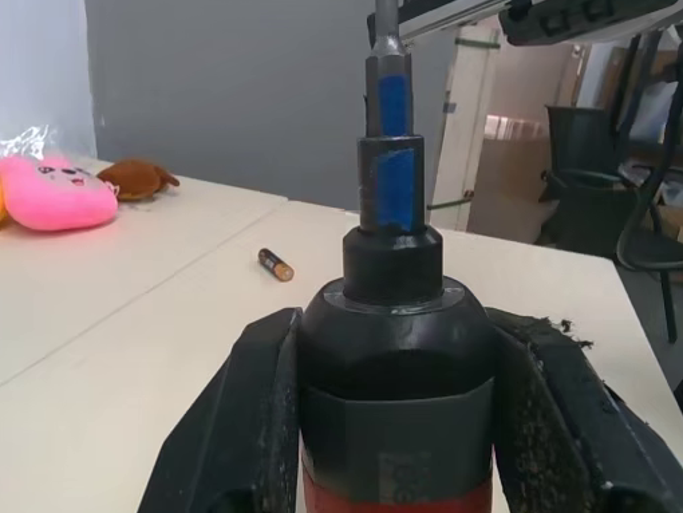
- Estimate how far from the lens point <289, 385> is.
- 79 millimeters from the camera.
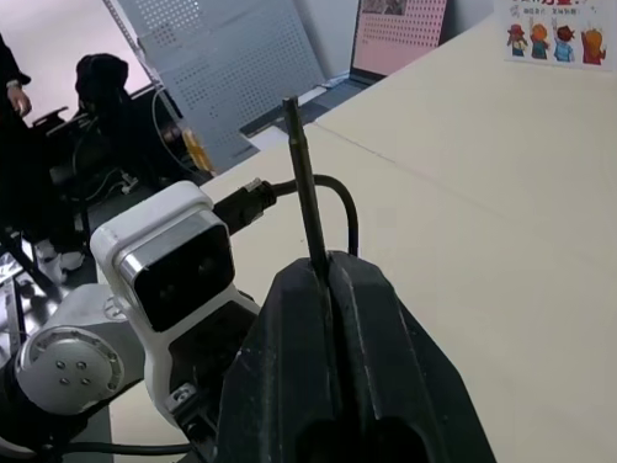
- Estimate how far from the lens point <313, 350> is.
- 66 millimeters from the camera.
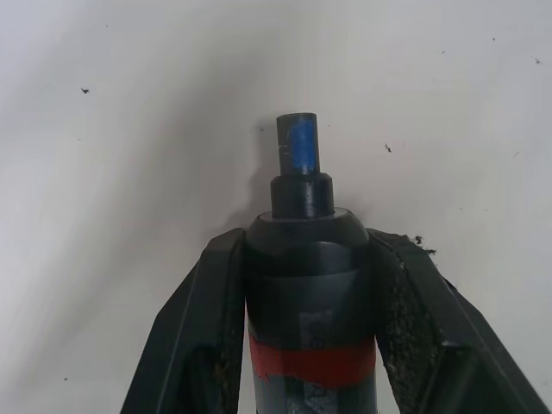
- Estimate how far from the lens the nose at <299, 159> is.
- 82 millimeters from the camera.
